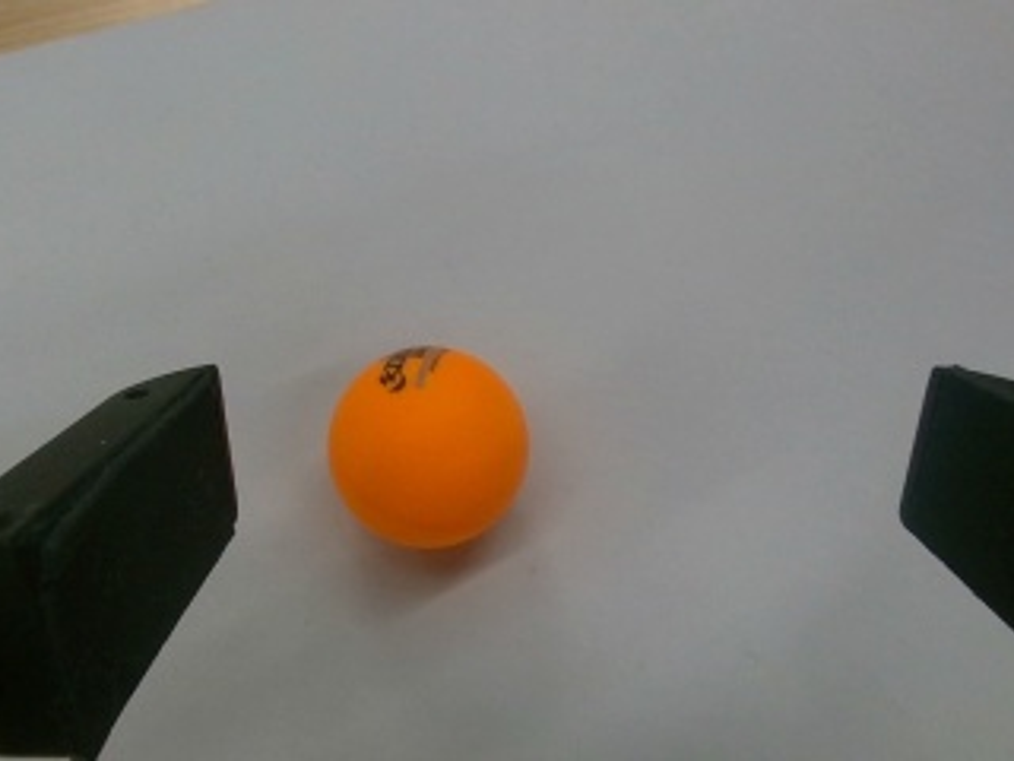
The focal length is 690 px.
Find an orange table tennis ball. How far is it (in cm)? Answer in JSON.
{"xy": [426, 448], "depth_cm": 12.4}
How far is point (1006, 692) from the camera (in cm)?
15.0
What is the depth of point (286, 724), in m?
0.132
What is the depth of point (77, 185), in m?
0.187
